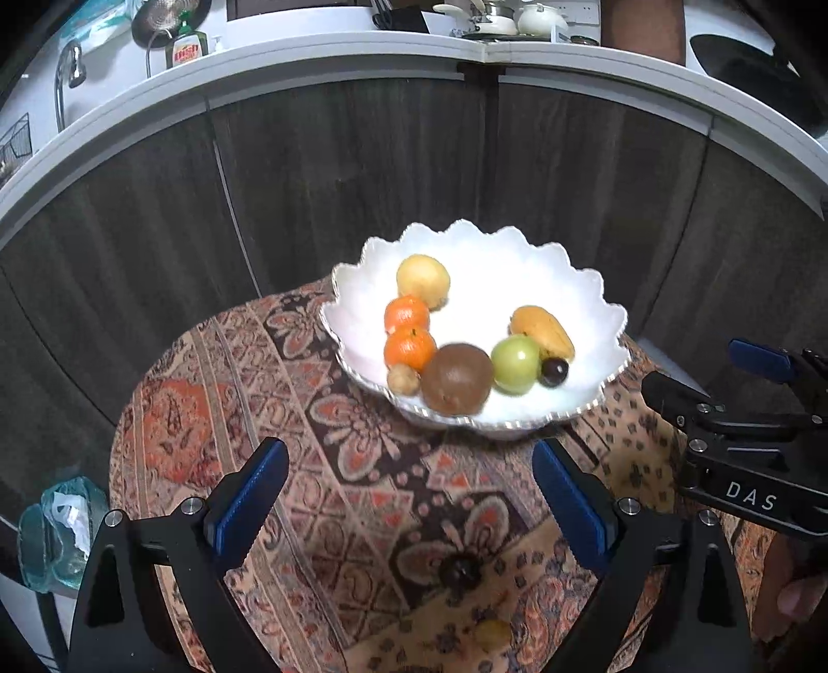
width of the small speckled yellow fruit at [420, 276] - 58 mm
the white bowl range from camera - 368 mm
range to the small speckled yellow fruit at [420, 276] - 322 mm
